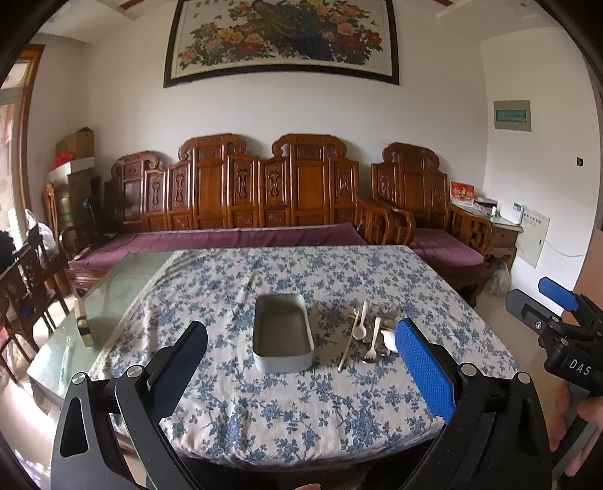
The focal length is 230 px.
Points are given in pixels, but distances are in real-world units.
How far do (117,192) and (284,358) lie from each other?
1.971 meters

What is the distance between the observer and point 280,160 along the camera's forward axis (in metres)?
1.506

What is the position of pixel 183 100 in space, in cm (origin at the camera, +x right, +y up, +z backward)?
(-88.9, 117.7, -128.7)

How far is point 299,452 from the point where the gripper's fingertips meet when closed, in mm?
311

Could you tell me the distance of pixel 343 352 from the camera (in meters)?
0.481

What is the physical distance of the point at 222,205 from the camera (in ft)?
5.053

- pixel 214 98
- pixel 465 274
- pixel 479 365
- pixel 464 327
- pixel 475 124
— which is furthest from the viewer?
pixel 475 124

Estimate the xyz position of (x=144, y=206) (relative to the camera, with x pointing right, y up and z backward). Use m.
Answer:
(-1.230, 0.391, -1.494)

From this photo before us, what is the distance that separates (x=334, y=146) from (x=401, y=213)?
0.705m

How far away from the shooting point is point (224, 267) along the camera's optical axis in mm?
822

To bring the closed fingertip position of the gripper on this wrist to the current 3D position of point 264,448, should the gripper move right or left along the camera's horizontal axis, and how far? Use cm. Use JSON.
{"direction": "left", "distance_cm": 6.0}

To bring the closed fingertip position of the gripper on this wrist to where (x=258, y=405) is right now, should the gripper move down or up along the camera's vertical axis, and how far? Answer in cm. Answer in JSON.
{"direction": "down", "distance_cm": 23.7}

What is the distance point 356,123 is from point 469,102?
4.048ft

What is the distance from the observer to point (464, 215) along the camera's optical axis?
4.544 feet

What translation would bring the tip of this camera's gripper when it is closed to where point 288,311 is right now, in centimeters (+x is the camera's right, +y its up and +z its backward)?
(-3.3, -11.2, -47.1)

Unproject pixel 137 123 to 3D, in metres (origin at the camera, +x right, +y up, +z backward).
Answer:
(-1.326, 1.076, -1.297)

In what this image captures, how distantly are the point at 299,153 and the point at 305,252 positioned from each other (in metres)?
0.893

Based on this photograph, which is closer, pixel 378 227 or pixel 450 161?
pixel 378 227

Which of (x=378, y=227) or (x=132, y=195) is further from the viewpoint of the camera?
(x=132, y=195)

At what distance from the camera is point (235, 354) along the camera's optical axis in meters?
0.465

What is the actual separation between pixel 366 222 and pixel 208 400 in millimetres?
1296

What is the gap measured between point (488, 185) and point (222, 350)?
2.444 metres

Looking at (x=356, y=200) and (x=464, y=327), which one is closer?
(x=464, y=327)

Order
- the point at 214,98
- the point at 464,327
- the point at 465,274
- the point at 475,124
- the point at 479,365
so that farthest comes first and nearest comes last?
the point at 475,124 > the point at 214,98 > the point at 465,274 > the point at 464,327 > the point at 479,365

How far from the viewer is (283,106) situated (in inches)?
54.86

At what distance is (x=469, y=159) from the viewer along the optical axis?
1.563 metres

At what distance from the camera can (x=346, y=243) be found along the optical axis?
131.6 cm
